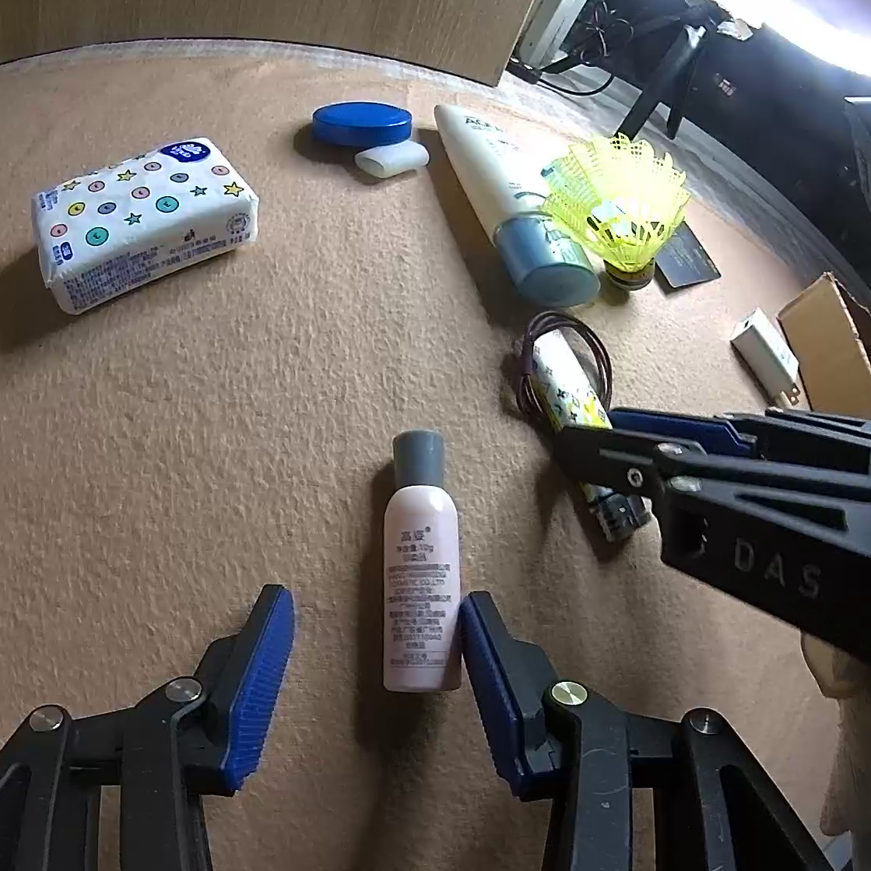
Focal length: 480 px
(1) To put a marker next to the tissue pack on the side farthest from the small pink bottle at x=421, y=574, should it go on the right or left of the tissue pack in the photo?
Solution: left
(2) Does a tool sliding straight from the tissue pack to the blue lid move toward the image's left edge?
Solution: no
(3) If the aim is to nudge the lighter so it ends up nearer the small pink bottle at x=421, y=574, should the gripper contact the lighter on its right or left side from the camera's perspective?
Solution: right
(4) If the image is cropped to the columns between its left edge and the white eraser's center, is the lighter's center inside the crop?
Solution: no
